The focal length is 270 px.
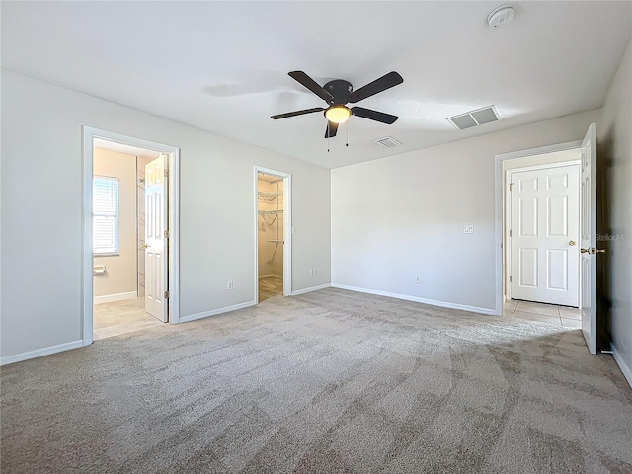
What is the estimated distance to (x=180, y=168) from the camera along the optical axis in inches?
139

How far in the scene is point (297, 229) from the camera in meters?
5.14

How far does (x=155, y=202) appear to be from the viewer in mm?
3719

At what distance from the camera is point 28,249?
2.48m

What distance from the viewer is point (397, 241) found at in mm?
4824

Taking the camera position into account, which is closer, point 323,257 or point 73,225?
point 73,225

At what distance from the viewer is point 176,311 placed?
3.46 metres

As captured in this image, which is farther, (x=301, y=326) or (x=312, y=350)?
(x=301, y=326)

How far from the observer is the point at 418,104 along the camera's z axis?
2936 millimetres

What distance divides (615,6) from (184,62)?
2960 mm

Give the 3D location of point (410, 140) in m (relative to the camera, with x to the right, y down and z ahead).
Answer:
(1.41, -1.44, 4.09)

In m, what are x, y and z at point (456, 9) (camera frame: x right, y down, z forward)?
(0.88, -1.42, 1.71)

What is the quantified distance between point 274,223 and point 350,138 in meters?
4.03

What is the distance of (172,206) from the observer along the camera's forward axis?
11.4 ft

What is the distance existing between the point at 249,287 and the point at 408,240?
9.04ft

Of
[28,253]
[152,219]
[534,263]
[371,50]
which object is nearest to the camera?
[371,50]

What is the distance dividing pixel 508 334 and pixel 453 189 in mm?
2133

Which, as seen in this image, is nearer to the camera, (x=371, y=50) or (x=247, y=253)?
(x=371, y=50)

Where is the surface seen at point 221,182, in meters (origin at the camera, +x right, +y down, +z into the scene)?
(-1.36, -0.79, 3.95)

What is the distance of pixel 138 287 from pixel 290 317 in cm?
322

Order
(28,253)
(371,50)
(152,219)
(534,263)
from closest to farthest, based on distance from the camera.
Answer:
(371,50), (28,253), (152,219), (534,263)

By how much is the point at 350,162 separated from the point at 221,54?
3.45 m

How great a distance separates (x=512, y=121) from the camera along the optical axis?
134 inches
